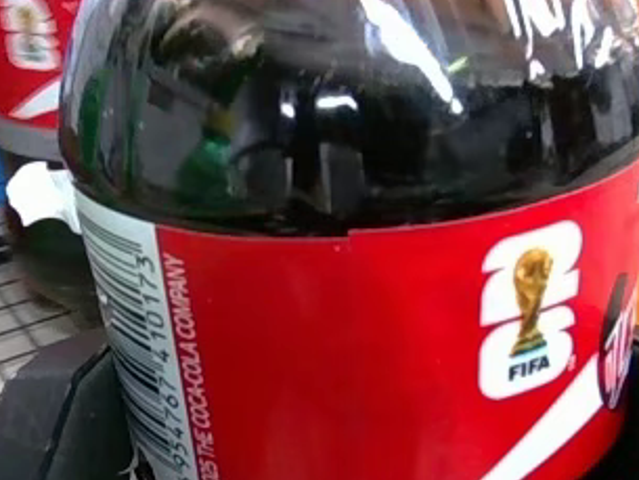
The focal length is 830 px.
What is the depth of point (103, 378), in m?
0.087
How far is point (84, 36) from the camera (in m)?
0.077
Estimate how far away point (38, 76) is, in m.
0.198
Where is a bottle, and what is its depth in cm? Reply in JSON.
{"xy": [361, 304], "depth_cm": 6.4}
